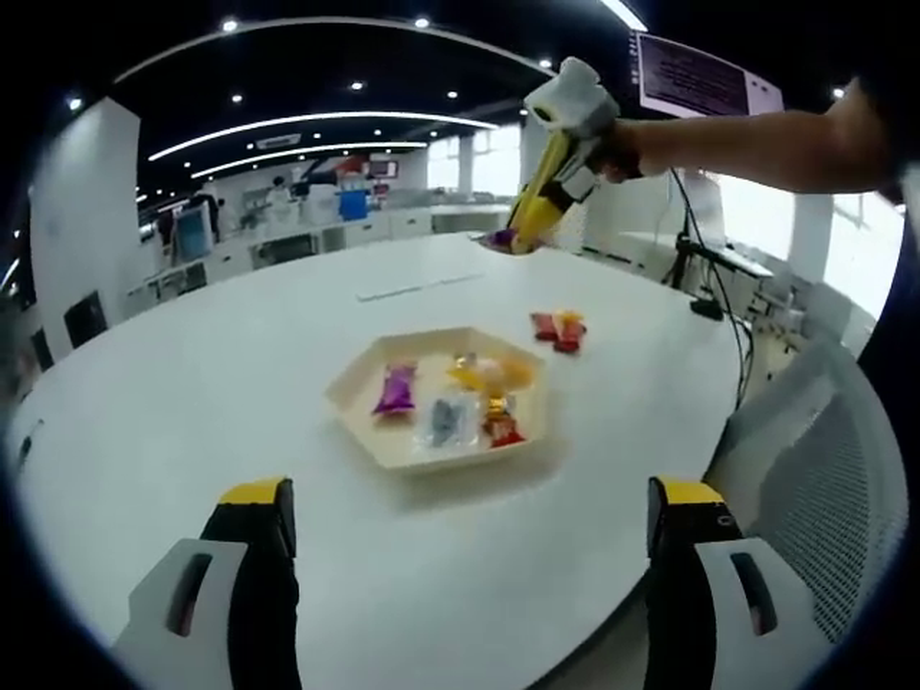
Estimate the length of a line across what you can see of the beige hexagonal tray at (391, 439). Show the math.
Real size ≈ 20.4 cm
Edge pixels: (338, 413), (546, 384)
Size in the image = √((546 − 338)² + (413 − 384)²) = 210 px
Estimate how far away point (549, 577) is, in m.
0.147
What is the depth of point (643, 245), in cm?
243.7
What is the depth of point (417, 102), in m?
4.013
